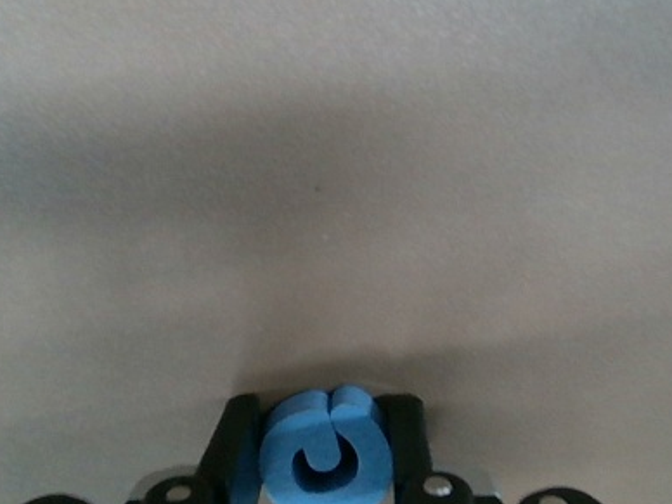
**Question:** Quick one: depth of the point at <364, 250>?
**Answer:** about 14.8 cm

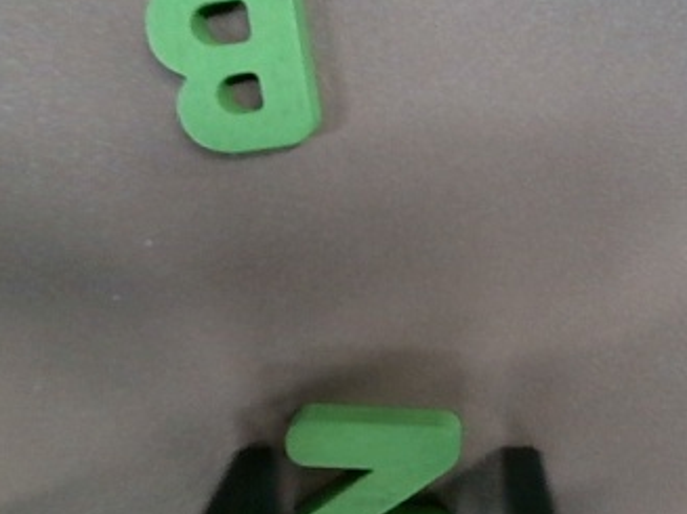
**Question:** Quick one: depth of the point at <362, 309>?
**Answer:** about 15.1 cm

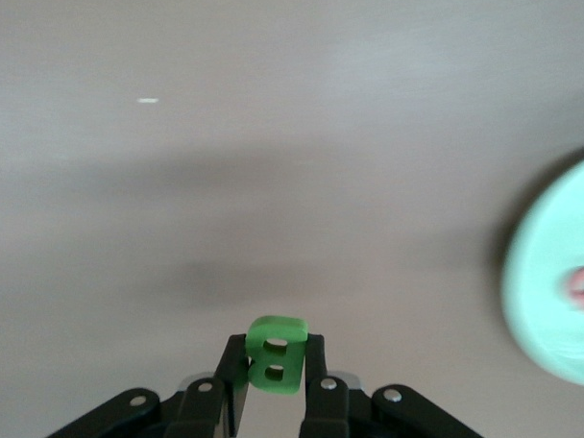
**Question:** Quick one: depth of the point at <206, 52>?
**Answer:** about 25.6 cm

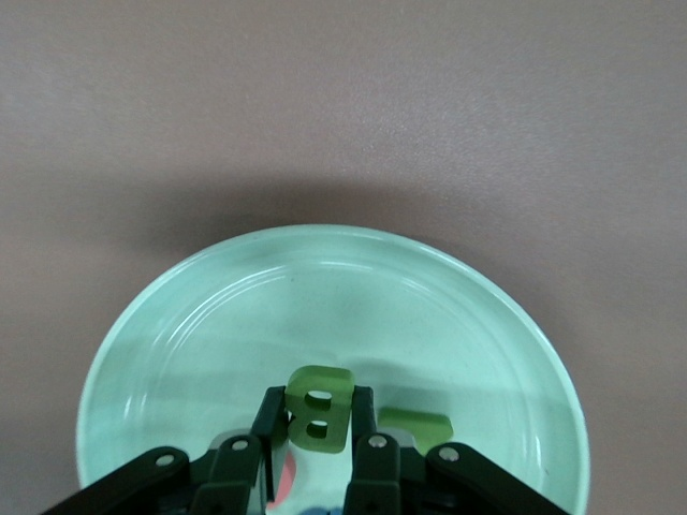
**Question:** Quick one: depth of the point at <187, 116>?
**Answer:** about 16.3 cm

